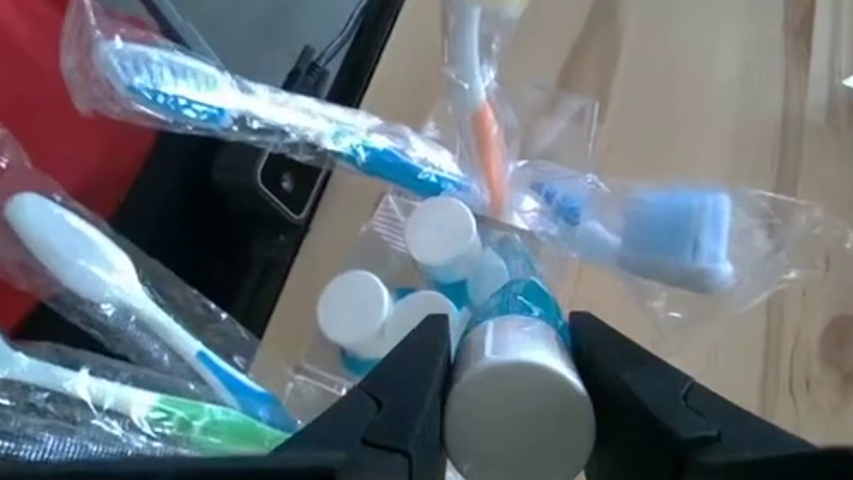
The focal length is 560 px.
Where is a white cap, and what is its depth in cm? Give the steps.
Position in the image: (439, 230)
Endpoints: (442, 198), (442, 282)
Apparent span = 282 - 198 = 84 px
Physical span ≈ 2.3 cm
Depth = focal length * physical span / apparent span = 560 * 2.3 / 84 = 15.3 cm
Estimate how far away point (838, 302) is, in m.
0.231
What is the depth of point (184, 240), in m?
0.293
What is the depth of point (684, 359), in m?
0.231
